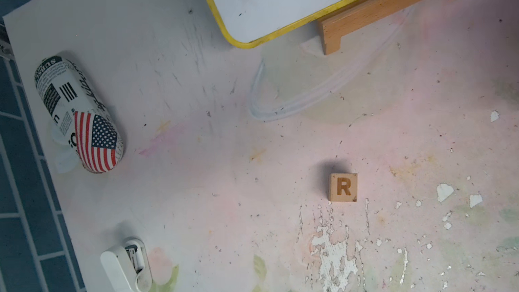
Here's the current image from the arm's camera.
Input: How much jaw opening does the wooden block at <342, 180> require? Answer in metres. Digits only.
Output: 0.030
